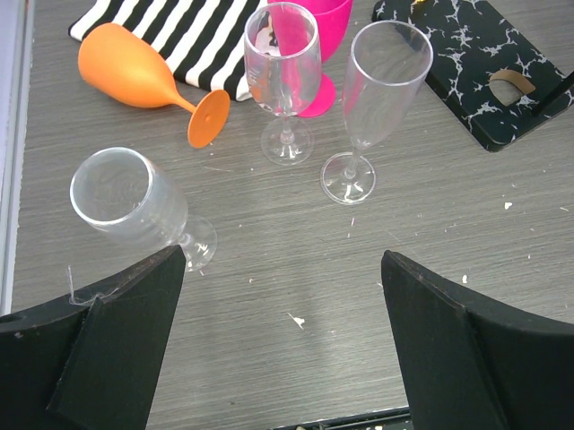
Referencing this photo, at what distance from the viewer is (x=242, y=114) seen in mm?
458

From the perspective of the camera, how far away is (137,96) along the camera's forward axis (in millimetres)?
417

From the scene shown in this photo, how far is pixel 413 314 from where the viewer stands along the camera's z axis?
0.370 ft

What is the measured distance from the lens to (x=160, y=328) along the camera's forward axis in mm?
123

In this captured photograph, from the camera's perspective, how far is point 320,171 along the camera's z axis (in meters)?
0.430

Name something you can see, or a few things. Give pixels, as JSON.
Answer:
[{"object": "clear glasses", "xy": [376, 98]}]

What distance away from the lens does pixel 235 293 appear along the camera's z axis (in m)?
0.391

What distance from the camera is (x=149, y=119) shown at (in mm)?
459

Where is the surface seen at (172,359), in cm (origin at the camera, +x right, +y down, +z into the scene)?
(-12.2, 15.2, 37.2)

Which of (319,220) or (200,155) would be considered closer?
(319,220)

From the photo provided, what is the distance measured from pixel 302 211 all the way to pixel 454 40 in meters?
0.307

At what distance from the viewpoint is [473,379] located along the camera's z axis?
7.7 cm

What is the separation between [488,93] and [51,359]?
0.505 metres

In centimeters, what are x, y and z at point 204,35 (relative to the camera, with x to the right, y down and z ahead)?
(-11.5, -25.4, 48.7)

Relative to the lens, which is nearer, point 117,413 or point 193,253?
point 117,413

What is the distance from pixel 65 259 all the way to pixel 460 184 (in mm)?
477

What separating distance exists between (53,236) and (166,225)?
9.39 inches
